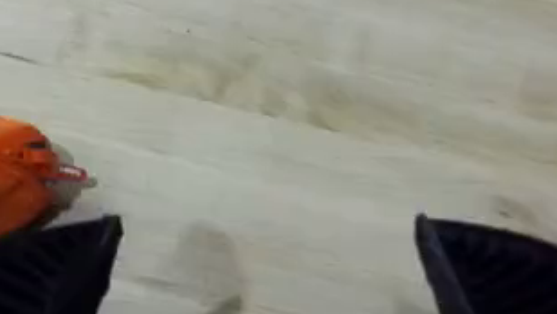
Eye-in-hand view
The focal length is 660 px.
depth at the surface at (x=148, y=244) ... 0.434 m.
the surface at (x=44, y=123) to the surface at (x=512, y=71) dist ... 0.339 m.
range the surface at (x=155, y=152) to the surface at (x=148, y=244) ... 0.064 m.
